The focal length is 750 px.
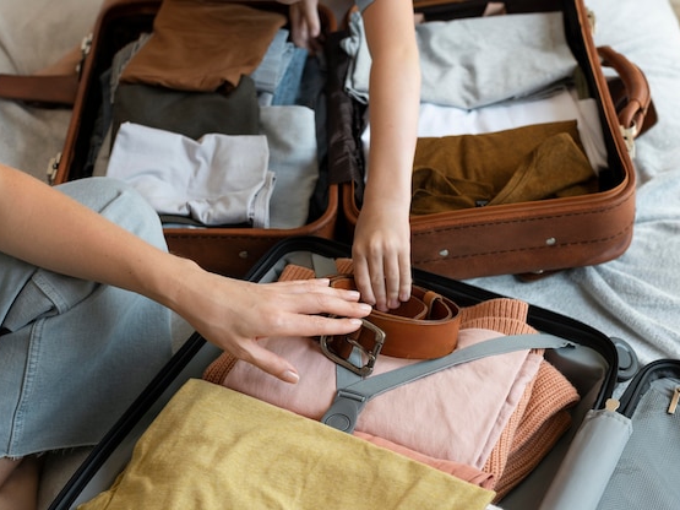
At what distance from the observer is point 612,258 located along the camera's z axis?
1096mm

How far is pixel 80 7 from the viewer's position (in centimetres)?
158

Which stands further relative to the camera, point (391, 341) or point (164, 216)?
point (164, 216)

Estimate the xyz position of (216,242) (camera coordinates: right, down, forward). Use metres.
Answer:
(-0.18, -0.02, 1.07)

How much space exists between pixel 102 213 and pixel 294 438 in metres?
0.36

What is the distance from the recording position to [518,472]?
80cm

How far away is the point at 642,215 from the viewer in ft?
3.86

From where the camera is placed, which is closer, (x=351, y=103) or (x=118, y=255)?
(x=118, y=255)

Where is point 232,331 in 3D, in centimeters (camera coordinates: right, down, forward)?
(-10, 7, 73)

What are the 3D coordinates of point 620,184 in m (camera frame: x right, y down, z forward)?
(0.38, -0.10, 1.03)

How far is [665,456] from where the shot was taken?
783 mm

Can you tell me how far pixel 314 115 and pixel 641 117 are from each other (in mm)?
514

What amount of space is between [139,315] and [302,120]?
0.46 meters

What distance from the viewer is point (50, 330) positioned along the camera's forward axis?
0.83m

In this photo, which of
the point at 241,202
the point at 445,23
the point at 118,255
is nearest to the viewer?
the point at 118,255

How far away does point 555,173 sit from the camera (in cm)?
108

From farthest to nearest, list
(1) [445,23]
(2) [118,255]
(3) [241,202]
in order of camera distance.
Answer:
(1) [445,23] > (3) [241,202] > (2) [118,255]

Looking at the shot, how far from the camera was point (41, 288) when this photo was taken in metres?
0.81

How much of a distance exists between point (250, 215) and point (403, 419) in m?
0.44

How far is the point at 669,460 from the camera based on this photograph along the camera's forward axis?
30.7 inches

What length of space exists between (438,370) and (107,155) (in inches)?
27.6

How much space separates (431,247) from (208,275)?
0.40 m
